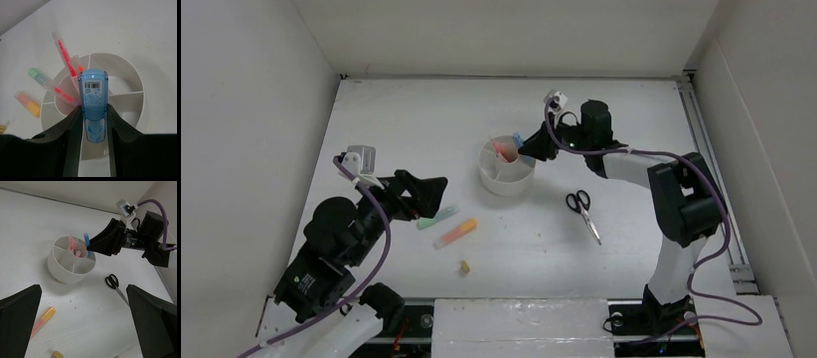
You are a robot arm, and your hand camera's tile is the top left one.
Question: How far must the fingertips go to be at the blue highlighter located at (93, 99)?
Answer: 21 millimeters.

